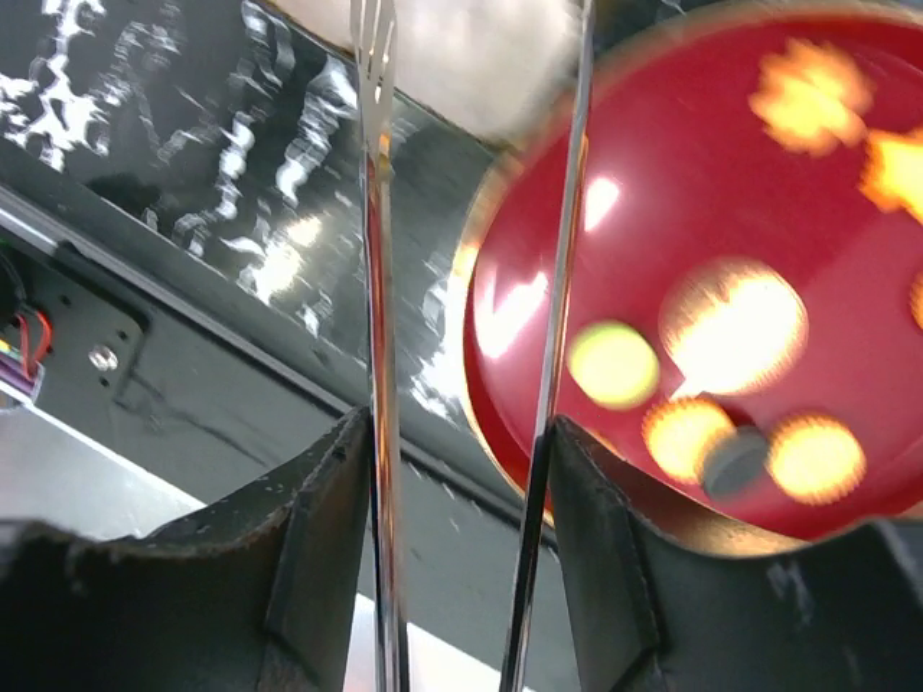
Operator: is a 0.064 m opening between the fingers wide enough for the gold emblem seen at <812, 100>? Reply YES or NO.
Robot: YES
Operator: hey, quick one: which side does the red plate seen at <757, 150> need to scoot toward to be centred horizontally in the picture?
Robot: left
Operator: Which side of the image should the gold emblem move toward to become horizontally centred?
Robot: left
